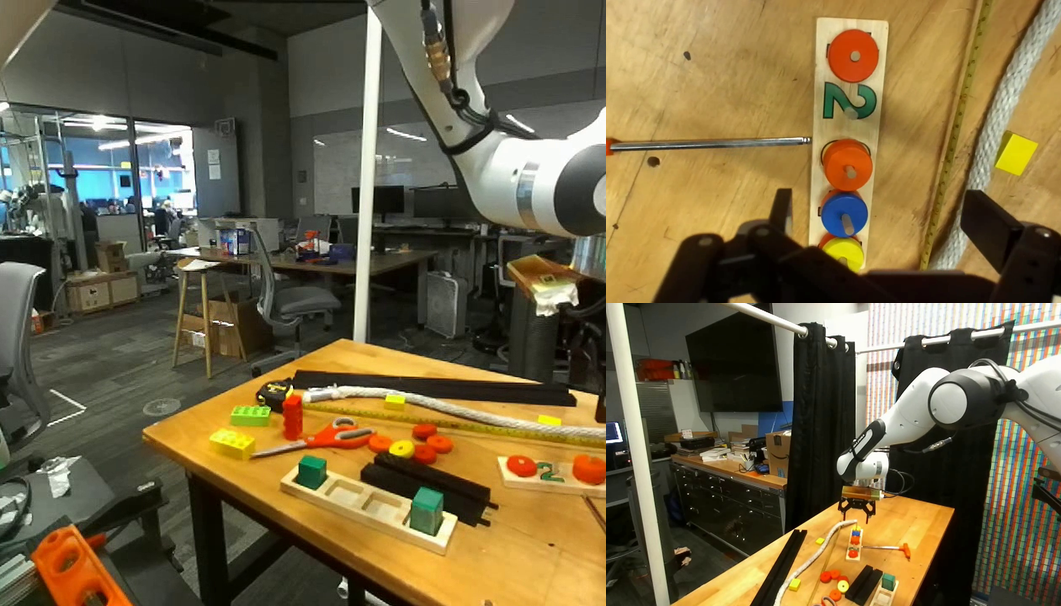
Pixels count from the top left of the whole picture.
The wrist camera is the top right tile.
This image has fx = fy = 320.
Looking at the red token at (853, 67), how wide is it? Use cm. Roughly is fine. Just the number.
4
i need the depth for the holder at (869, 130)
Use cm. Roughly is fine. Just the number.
26
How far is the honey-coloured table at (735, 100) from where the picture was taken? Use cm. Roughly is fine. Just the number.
25
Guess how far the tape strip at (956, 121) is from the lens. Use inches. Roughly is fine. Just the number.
10
